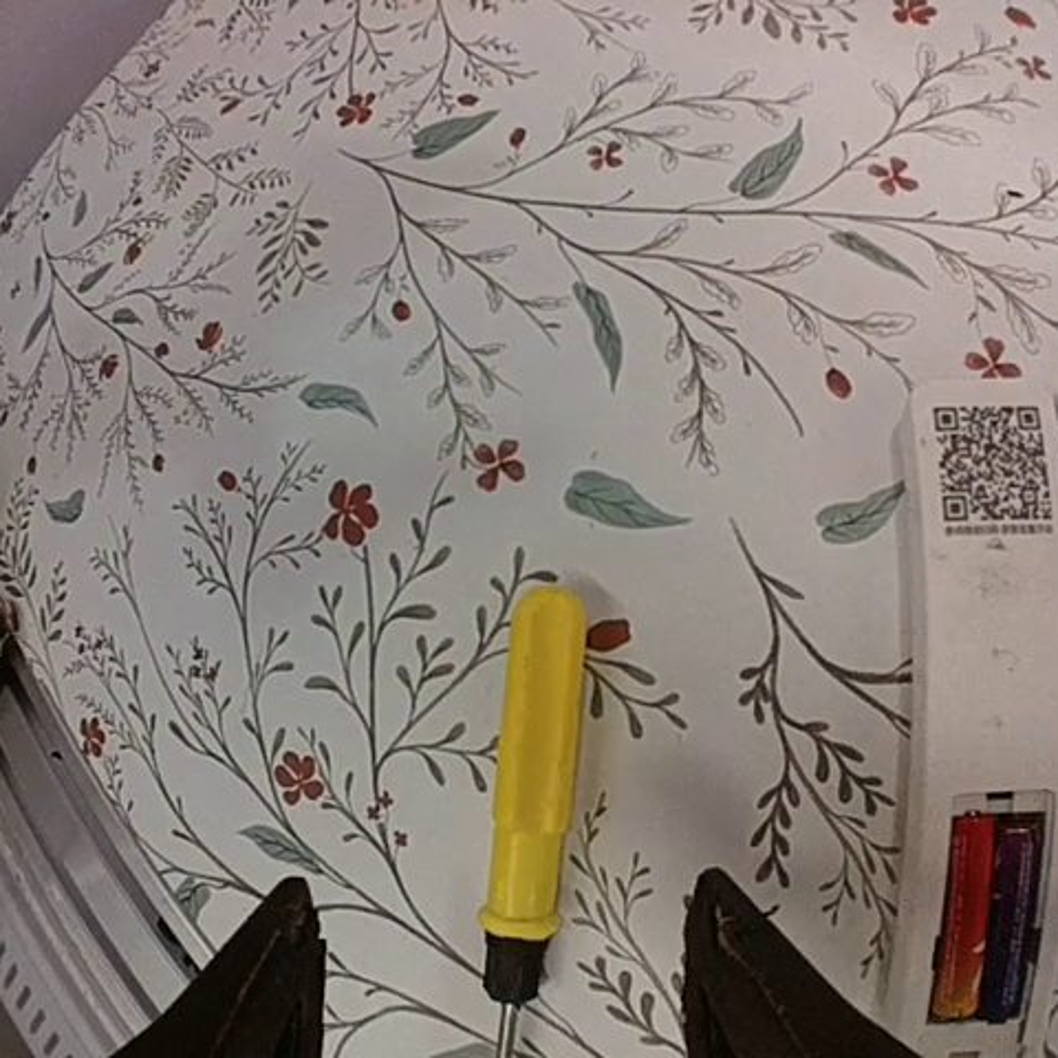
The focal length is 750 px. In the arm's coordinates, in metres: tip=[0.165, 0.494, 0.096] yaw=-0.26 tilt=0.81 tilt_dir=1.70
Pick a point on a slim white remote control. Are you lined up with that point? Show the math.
Slim white remote control: at (990, 640)
Spot straight below the gripper: (626, 836)
Error right in the image ≈ 0.084 m
Error up in the image ≈ 0.035 m
Image right, in the arm's axes = (cos(yaw), sin(yaw)) = (cos(-0.26), sin(-0.26)) = (0.966, -0.257)
Image up, in the arm's axes = (-sin(yaw), cos(yaw)) = (0.257, 0.966)
Move = error right × image right + error up × image up = 0.084 × (0.966, -0.257) + 0.035 × (0.257, 0.966) = (0.090, 0.012) m
New position = tip + move = (0.165, 0.494) + (0.090, 0.012) = (0.255, 0.506) m
Distance to move = √(0.090² + 0.012²) = 0.091 m
Lined up (within 0.02 m)? 0.091 ≥ 0.02, so no
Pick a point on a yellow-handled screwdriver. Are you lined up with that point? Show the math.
Yellow-handled screwdriver: at (536, 761)
Spot straight below the gripper: (626, 836)
Error right in the image ≈ -0.014 m
Error up in the image ≈ 0.019 m
Image right, in the arm's axes = (cos(yaw), sin(yaw)) = (cos(-0.26), sin(-0.26)) = (0.966, -0.257)
Image up, in the arm's axes = (-sin(yaw), cos(yaw)) = (0.257, 0.966)
Move = error right × image right + error up × image up = -0.014 × (0.966, -0.257) + 0.019 × (0.257, 0.966) = (-0.009, 0.022) m
New position = tip + move = (0.165, 0.494) + (-0.009, 0.022) = (0.156, 0.516) m
Distance to move = √((-0.009)² + 0.022²) = 0.024 m
Lined up (within 0.02 m)? 0.024 ≥ 0.02, so no
